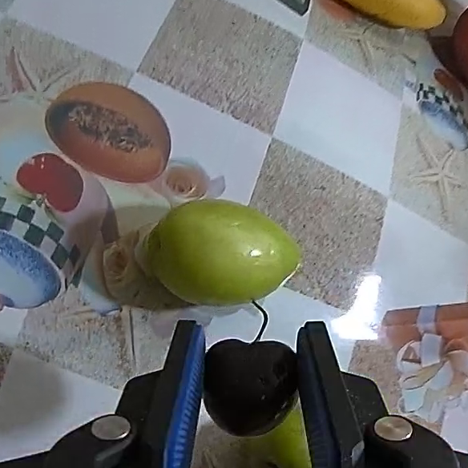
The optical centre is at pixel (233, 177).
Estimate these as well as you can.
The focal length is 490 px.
Q1. Give me the signed offset of the cherry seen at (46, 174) from the camera along each of the axes x right, y up, z forward, in millimetres.
A1. [-76, 12, 179]

